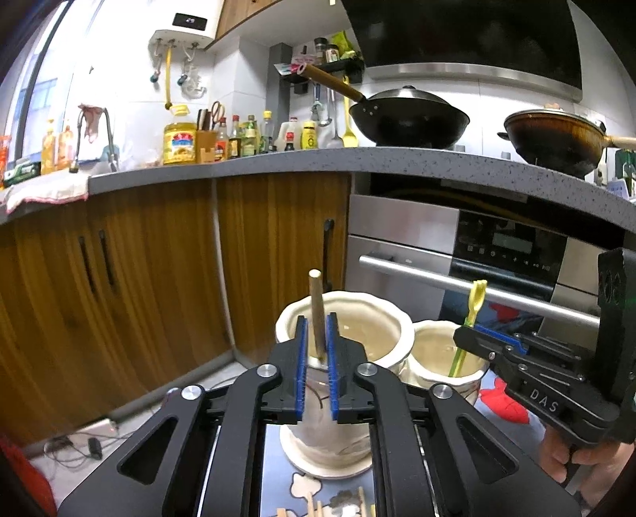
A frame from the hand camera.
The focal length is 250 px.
depth to point column 153, row 106 (cm)	79.9
point column 272, row 198 rearward offset from point column 385, row 236 (cm)	14.0
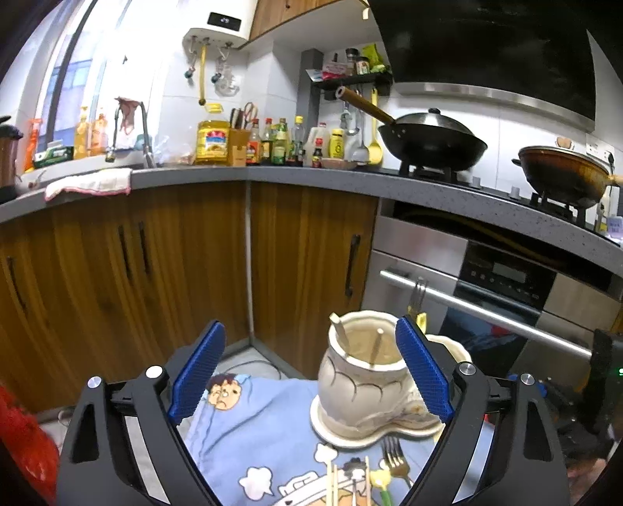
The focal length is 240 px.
depth to point column 388, row 77 (cm)	78.6
